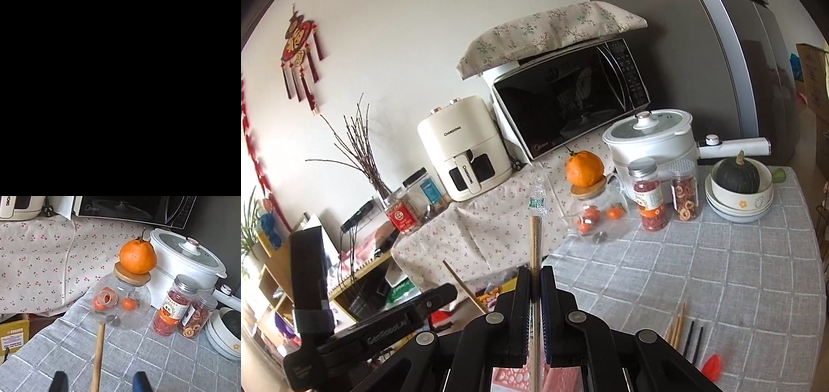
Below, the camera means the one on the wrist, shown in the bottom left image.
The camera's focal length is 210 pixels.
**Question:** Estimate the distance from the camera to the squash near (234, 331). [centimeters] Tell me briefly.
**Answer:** Estimated at 48.9 centimetres.

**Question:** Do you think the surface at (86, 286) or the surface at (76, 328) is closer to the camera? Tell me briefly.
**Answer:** That would be the surface at (76, 328).

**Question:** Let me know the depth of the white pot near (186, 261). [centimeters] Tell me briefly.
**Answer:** Its depth is about 48.6 centimetres.

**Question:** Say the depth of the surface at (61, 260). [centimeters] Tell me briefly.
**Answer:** Depth: 61.2 centimetres.

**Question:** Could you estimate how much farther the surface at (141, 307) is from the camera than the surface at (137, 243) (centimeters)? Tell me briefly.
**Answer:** Estimated 13.6 centimetres.

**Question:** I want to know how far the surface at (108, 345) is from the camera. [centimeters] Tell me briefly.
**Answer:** 43.3 centimetres, roughly.

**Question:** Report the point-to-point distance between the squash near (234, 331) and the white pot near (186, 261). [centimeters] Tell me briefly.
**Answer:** Roughly 21.7 centimetres in a straight line.

